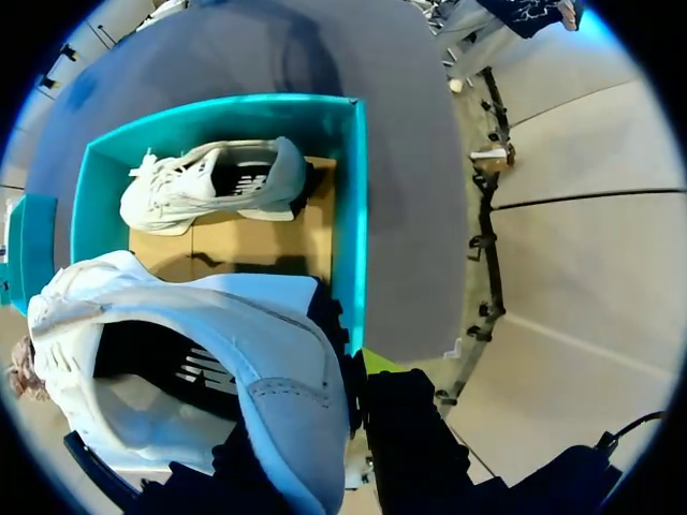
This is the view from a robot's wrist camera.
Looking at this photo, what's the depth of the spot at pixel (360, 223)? approximately 181mm
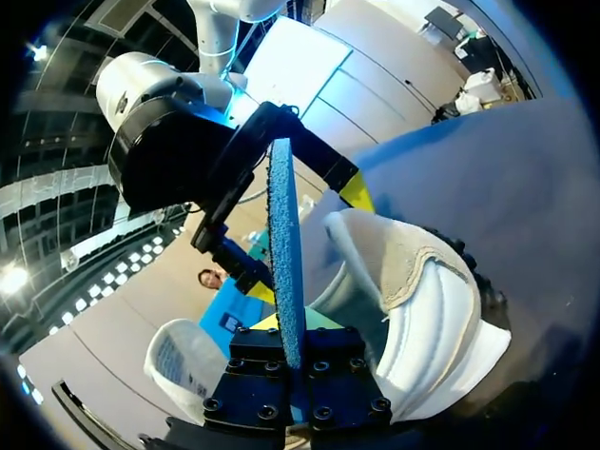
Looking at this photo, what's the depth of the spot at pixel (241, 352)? approximately 69mm
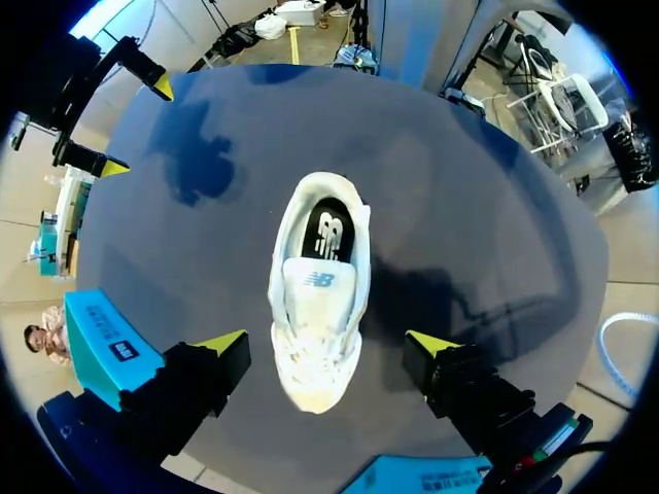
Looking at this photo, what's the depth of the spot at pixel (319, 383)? approximately 199mm
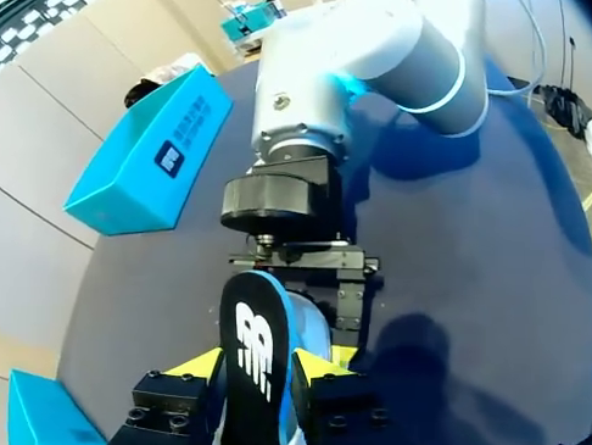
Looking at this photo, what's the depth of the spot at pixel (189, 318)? approximately 300mm
